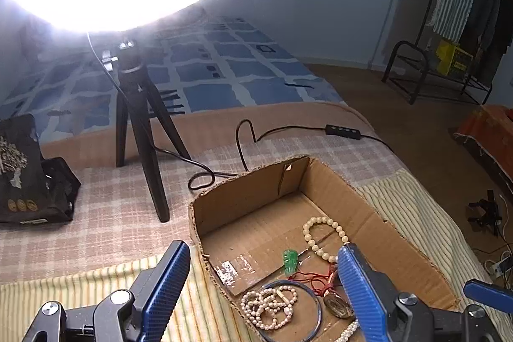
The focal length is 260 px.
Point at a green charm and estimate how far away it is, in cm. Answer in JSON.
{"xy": [289, 255], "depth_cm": 26.6}
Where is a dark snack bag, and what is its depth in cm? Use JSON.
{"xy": [39, 191], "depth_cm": 21.4}
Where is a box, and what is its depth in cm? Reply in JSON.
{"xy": [244, 221], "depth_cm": 29.9}
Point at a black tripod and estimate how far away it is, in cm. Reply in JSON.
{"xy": [139, 91], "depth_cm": 23.4}
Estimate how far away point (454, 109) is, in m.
1.700
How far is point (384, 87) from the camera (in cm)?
163.6
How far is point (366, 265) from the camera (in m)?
0.094
